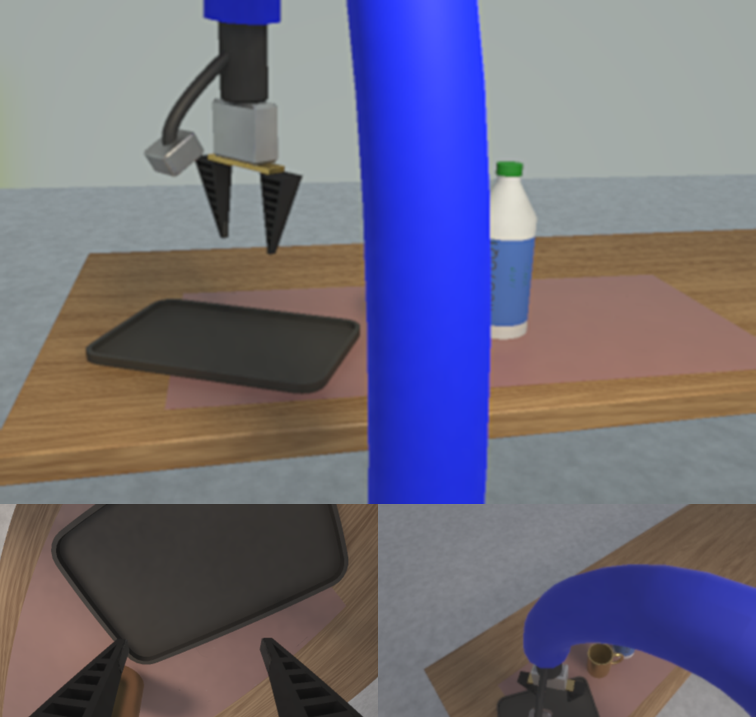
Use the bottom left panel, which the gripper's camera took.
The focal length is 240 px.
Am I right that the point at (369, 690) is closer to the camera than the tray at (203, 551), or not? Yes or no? no
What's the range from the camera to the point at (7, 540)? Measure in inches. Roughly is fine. The camera is 8 in from the point at (7, 540).
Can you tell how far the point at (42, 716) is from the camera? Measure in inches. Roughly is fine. Somewhere near 3 in.
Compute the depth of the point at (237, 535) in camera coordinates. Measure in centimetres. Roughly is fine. Depth: 20 cm.
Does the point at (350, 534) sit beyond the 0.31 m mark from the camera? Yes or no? no
